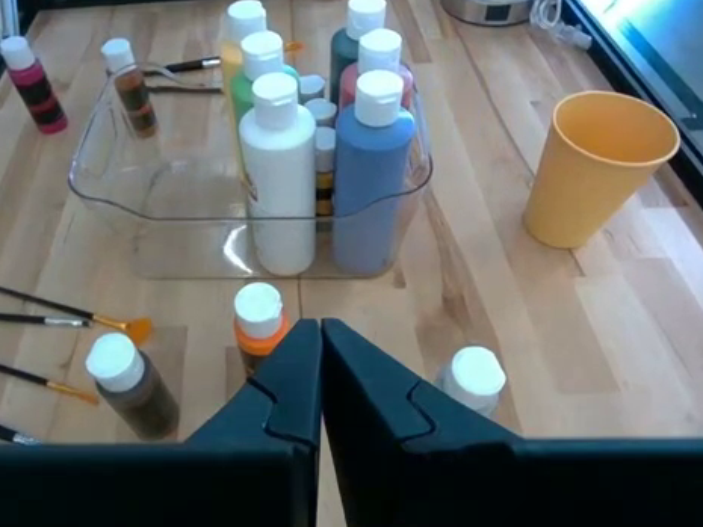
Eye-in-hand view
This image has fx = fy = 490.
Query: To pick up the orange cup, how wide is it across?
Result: 7.8 cm.
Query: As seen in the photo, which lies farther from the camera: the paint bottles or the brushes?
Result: The brushes.
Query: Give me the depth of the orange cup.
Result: 32.7 cm.
